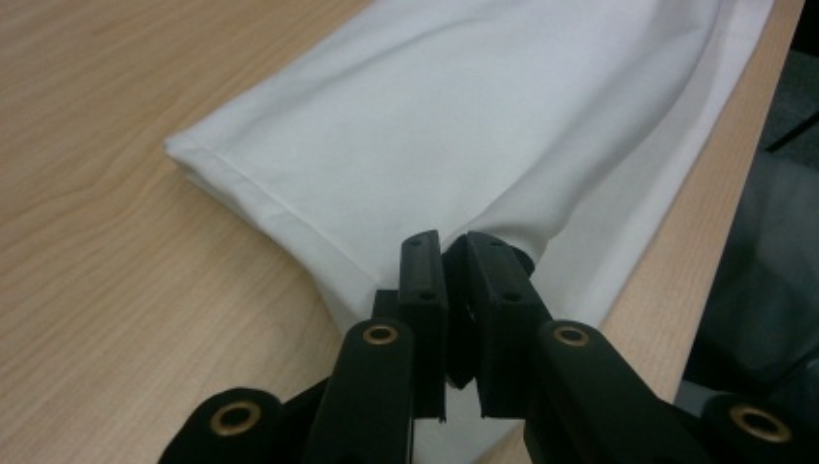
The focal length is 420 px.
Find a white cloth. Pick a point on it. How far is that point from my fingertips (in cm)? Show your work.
Where the fingertips would meet: pixel (445, 260), depth: about 11.4 cm
White cloth: pixel (489, 116), depth: about 19.1 cm
Ahead = object depth - fingertip depth = 19.1 - 11.4 = 7.7 cm
Right of the fingertips: about 2.7 cm
Down from the fingertips: about -6.0 cm
Distance = sqrt(ahead^2 + right^2 + down^2) = sqrt(7.7^2 + 2.7^2 + (-6.0)^2) = 10.1 cm
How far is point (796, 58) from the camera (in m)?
1.070
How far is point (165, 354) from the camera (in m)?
0.147
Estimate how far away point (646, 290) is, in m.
0.157
